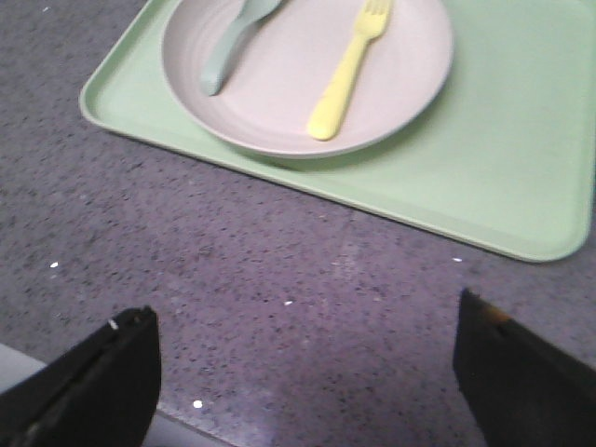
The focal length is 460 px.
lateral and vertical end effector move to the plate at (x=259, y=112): left 3.3 centimeters and up 1.8 centimeters
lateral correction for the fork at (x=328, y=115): right
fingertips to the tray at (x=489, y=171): 25.1 centimeters
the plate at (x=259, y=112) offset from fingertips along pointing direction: 26.7 centimeters
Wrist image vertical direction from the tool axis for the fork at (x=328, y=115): up
